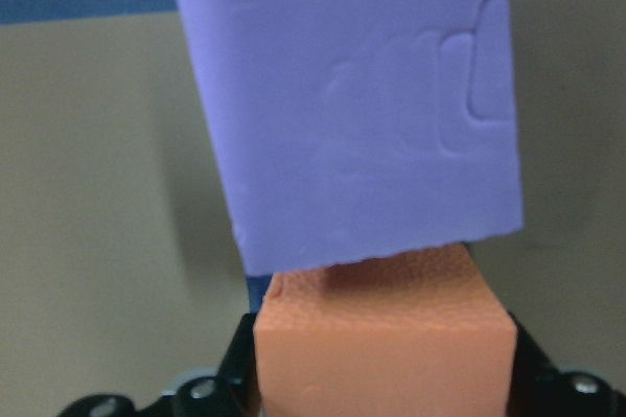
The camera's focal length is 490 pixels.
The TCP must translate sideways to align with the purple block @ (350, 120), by 0.9 centimeters to the left.
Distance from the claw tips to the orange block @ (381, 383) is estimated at 5.0 centimeters.
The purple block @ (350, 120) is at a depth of 9.2 centimeters.
